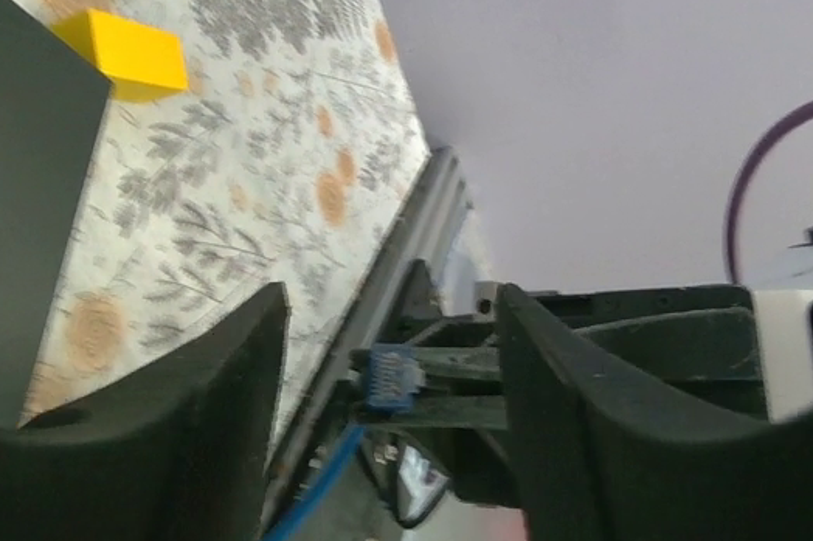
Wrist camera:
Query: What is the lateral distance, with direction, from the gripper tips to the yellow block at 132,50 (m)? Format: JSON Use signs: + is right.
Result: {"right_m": -0.104}
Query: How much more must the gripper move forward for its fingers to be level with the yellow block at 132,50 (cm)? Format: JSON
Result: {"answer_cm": 13.2}
